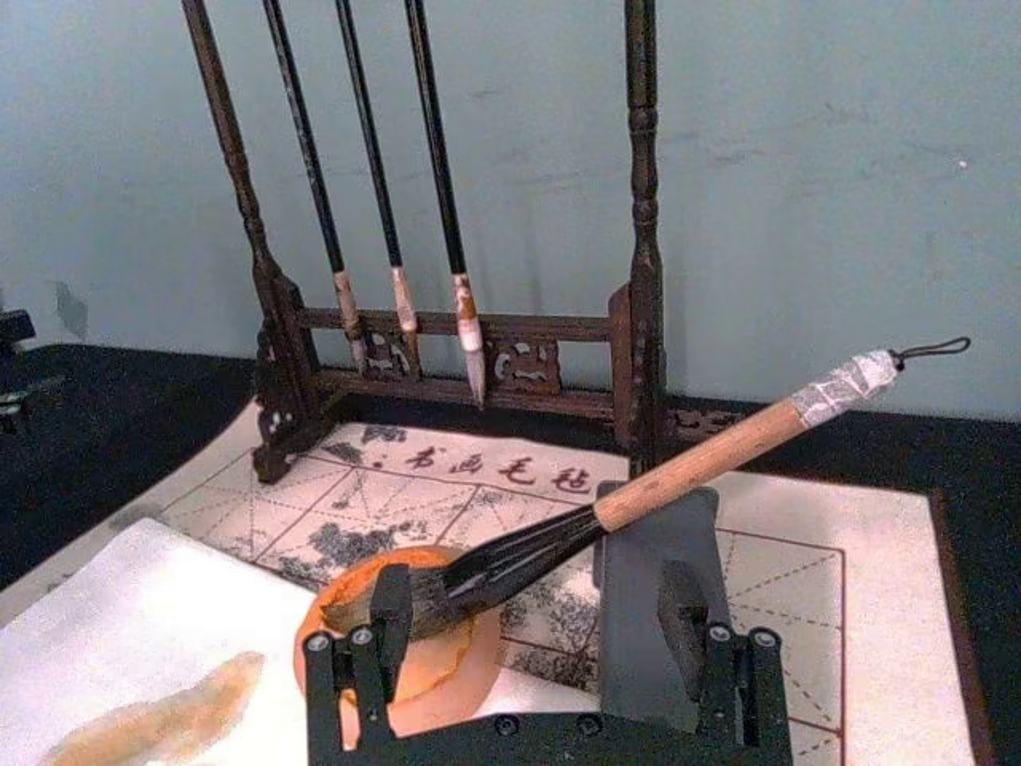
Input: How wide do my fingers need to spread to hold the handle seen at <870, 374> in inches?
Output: 0.5
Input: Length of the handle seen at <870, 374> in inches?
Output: 4.6
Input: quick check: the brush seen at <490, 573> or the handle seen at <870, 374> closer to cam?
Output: handle
